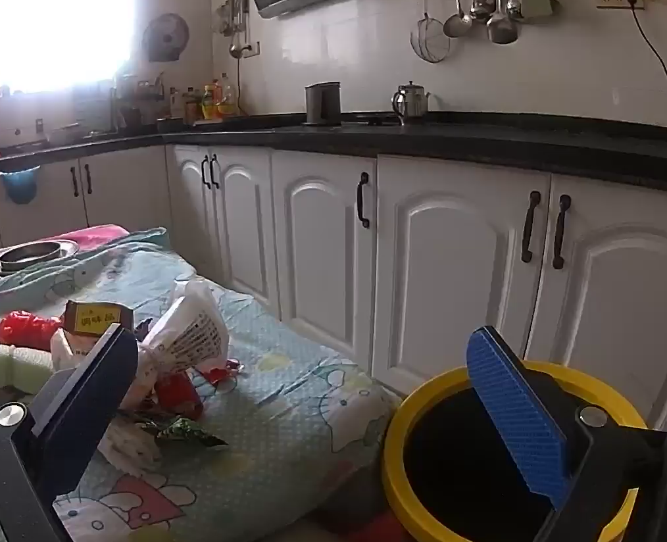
Along the camera's viewing axis, pixel x=206, y=238 is 1.61 meters out.
The real-world distance between the black counter at pixel x=504, y=142 and pixel x=260, y=79 is approximately 1.70 meters.
Of the black counter at pixel x=504, y=142 and the yellow-rimmed bin at pixel x=439, y=444, the one in front from the camera's view is the yellow-rimmed bin.
The z-distance from the camera to pixel x=46, y=24 is 1.50 meters.
The front-to-back separation from pixel x=105, y=223 back to pixel x=260, y=79 is 0.38 meters.
In the comparison between pixel x=44, y=139 and pixel x=617, y=37, the closer to the camera is pixel x=617, y=37.
Pixel x=44, y=139 and the yellow-rimmed bin at pixel x=439, y=444 are 2.23 meters apart.
